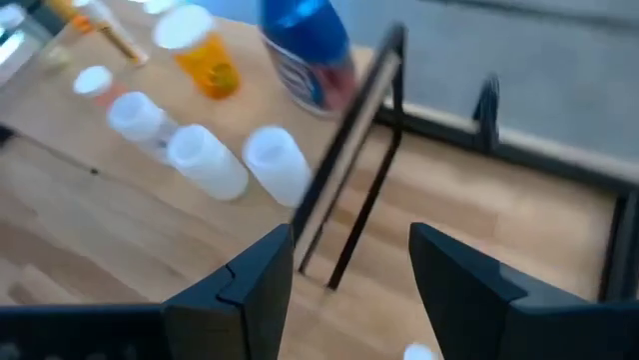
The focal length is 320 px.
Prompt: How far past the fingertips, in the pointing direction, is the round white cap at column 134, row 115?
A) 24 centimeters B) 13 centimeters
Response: B

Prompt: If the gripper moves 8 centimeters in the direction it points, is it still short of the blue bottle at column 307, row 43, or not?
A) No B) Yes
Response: B

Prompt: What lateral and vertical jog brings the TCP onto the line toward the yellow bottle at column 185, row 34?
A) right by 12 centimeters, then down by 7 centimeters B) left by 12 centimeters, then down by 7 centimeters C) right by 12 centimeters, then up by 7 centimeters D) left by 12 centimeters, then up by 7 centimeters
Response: D

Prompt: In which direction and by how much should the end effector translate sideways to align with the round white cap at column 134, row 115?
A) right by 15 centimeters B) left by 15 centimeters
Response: B

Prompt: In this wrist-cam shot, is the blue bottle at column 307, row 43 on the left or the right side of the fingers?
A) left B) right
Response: A

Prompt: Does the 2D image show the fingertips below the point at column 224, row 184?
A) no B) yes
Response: B

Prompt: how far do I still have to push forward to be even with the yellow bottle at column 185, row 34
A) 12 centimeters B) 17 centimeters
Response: B

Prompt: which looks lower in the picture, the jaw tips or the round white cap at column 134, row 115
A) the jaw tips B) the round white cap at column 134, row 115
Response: A

